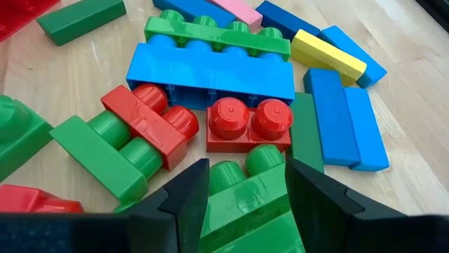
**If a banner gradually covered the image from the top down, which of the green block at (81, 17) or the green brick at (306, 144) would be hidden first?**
the green block

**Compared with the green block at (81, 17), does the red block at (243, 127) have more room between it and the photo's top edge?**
yes

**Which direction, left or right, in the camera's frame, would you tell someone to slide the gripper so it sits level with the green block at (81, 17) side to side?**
left

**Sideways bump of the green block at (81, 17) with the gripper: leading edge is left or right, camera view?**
left

